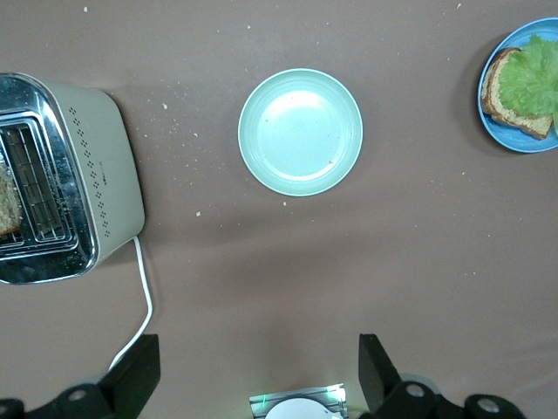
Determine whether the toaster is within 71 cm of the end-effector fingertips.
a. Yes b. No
a. Yes
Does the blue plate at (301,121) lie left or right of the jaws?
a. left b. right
b. right
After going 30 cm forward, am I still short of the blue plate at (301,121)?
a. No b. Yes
b. Yes
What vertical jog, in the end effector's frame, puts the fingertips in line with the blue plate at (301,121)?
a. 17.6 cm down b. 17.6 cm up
b. 17.6 cm up
